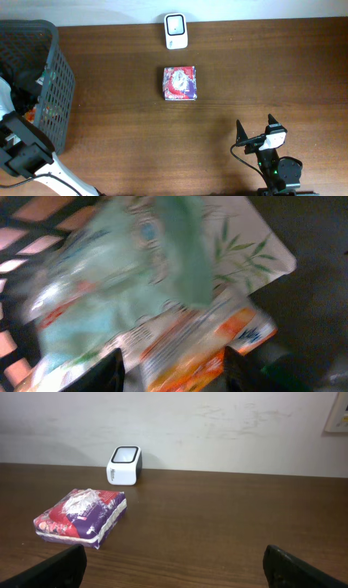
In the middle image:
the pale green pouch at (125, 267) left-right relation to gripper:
Left.
